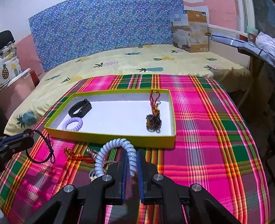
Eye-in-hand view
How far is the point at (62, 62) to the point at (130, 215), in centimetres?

162.1 centimetres

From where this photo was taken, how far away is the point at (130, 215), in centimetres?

11.9 centimetres

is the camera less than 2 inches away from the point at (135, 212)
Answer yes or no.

no

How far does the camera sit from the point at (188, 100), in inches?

12.4 inches

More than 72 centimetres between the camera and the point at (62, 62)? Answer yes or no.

yes

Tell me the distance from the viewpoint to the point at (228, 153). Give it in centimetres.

17.7 centimetres

